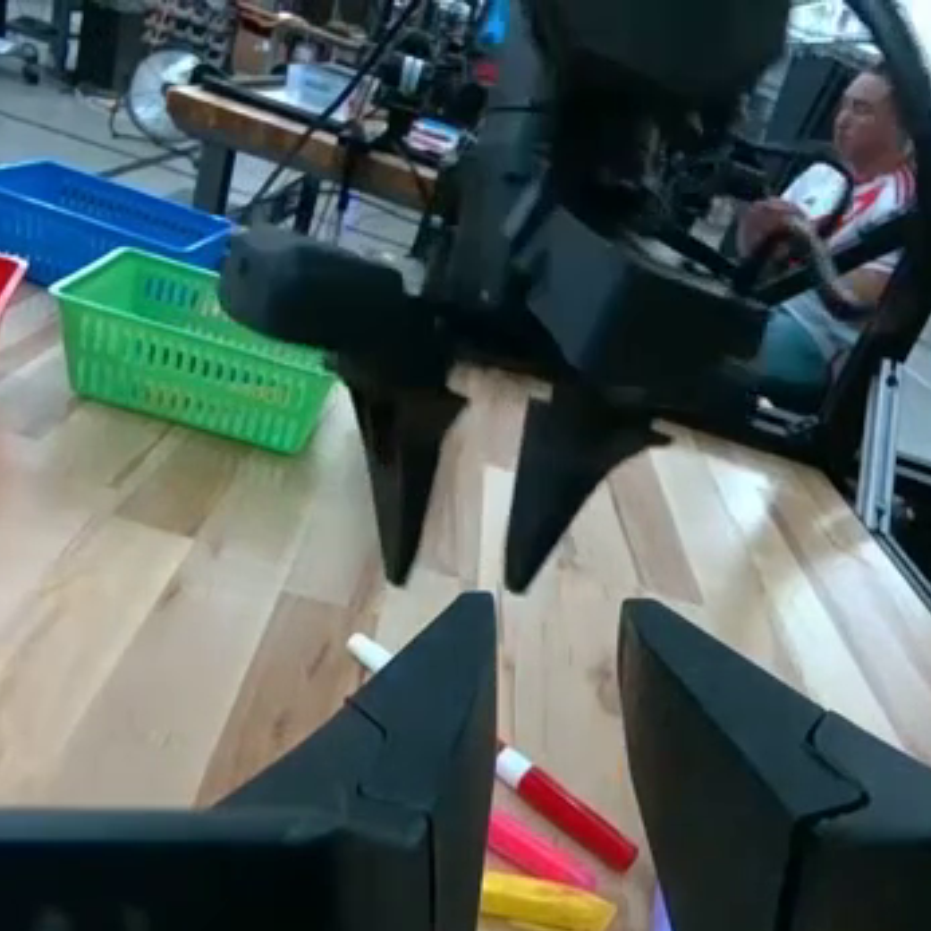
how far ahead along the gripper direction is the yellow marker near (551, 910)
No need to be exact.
11cm
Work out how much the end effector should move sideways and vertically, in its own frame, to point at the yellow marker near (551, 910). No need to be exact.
right 1cm, then down 16cm
